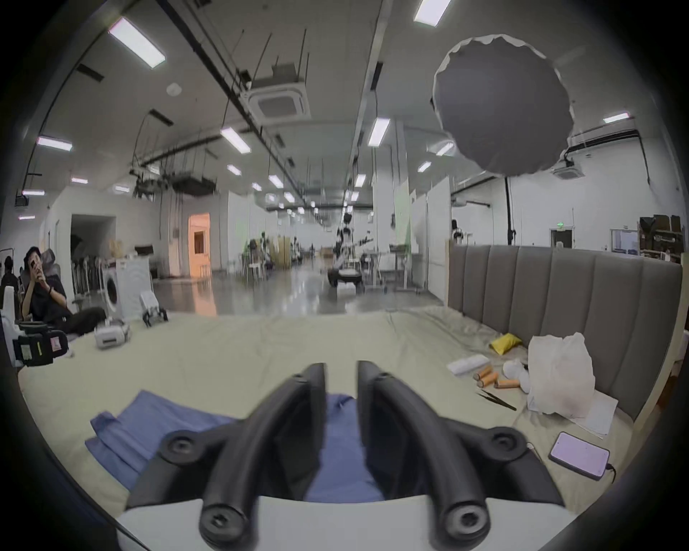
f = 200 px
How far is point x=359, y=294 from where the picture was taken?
About 143.5 inches.

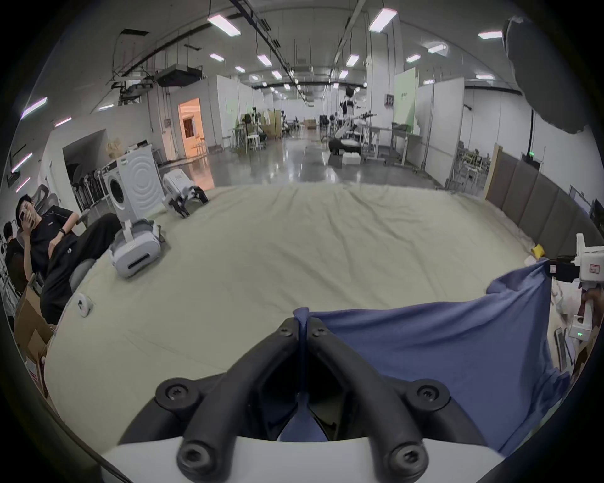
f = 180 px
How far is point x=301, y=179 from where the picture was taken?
About 97.3 inches.

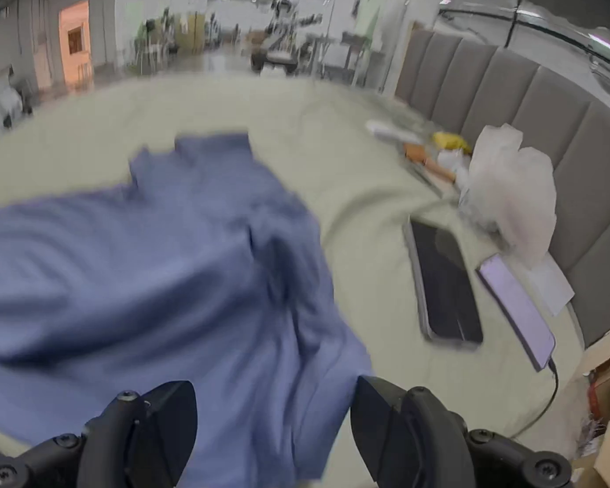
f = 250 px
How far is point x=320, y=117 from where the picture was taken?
About 20.6 inches.

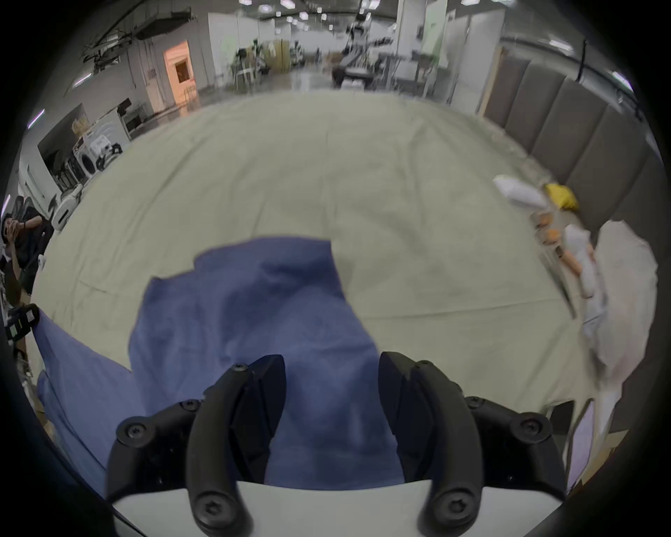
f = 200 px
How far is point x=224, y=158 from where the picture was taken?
About 9.5 inches.

